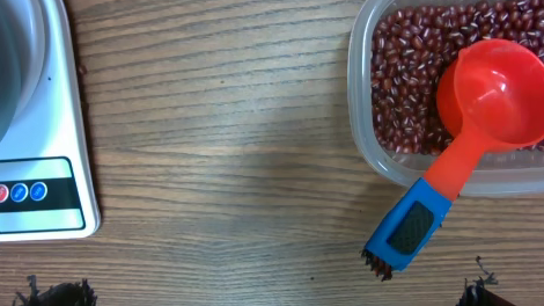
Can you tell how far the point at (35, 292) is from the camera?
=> 29.6 cm
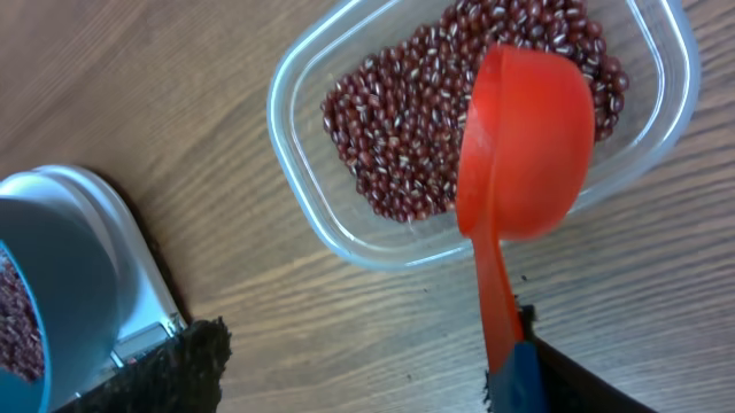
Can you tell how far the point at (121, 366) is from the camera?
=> 31.7 cm
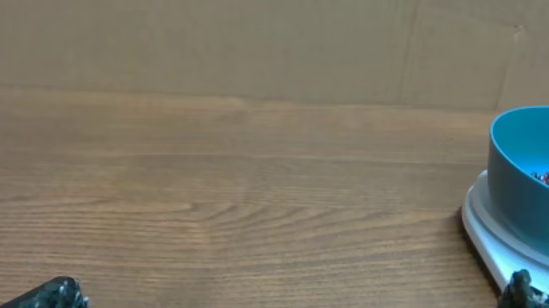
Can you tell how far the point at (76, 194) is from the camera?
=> 40.6 cm
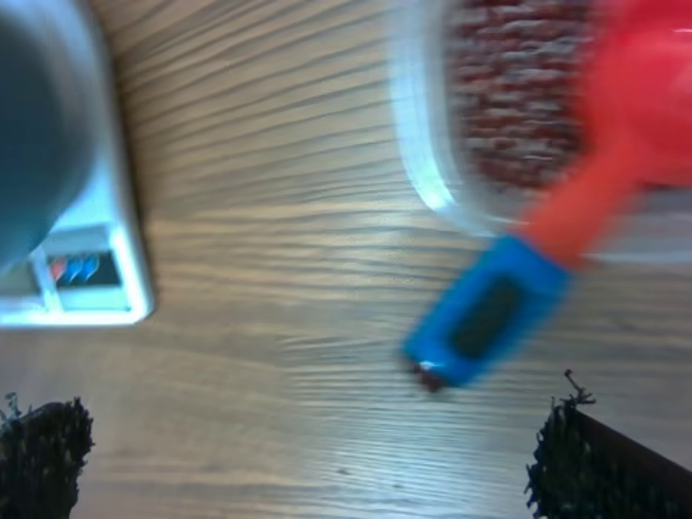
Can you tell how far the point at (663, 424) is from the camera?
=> 20.8 cm
